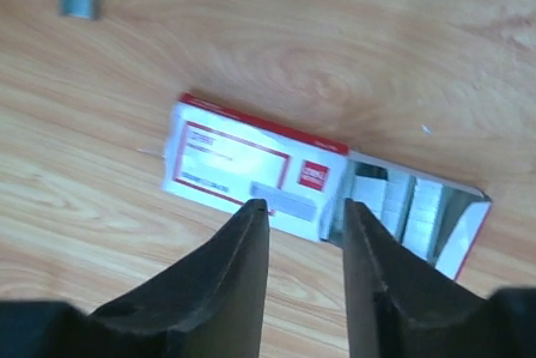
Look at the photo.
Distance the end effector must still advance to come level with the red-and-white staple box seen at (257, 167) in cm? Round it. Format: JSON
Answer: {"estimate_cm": 4}
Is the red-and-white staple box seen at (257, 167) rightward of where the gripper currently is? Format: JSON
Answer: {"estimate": false}
